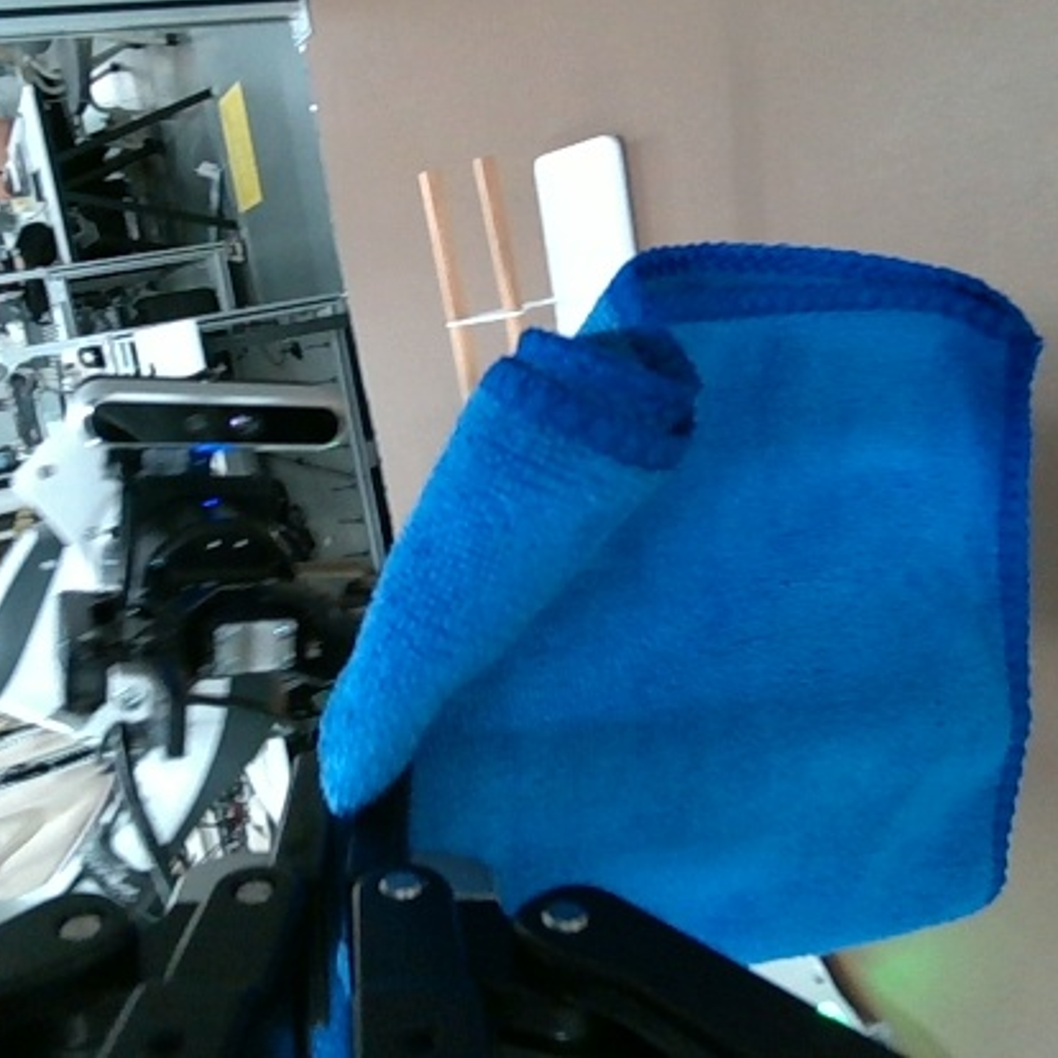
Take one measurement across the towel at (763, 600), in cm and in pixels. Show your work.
True size ~ 9.9 cm
Edge pixels: (398, 540), (1028, 645)
Size in pixels = sqrt((1028 - 398)**2 + (645 - 540)**2) = 639 px
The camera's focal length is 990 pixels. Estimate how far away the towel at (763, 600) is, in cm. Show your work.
Depth = focal length * true size / size in pixels = 990 * 9.9 / 639 = 15.3 cm
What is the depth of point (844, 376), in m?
0.146
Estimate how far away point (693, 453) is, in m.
0.145
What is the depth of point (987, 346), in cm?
14.5
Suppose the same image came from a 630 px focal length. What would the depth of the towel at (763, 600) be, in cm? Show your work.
Depth = focal length * true size / size in pixels = 630 * 9.9 / 639 = 9.8 cm
